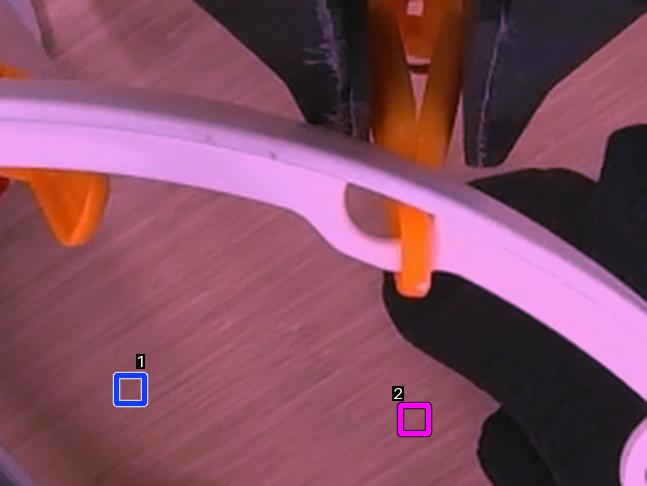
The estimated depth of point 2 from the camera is 22.6 inches.
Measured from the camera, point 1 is 22.1 inches away.
